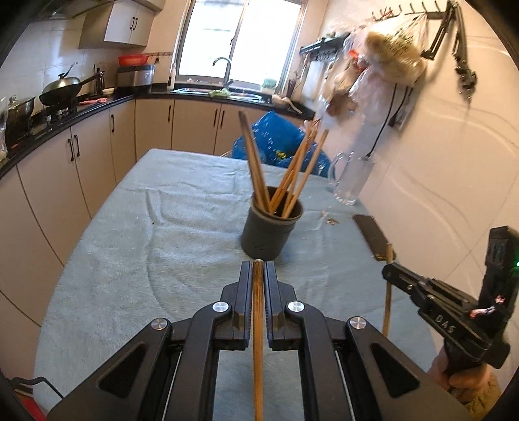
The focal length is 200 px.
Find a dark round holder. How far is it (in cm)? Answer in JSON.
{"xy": [265, 233], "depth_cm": 29.2}
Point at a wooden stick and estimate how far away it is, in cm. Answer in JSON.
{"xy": [258, 307], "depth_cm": 11.5}
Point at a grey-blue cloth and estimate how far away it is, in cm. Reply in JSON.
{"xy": [161, 250], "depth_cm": 29.3}
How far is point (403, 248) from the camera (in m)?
0.514
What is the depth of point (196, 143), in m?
1.478
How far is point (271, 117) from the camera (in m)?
0.797
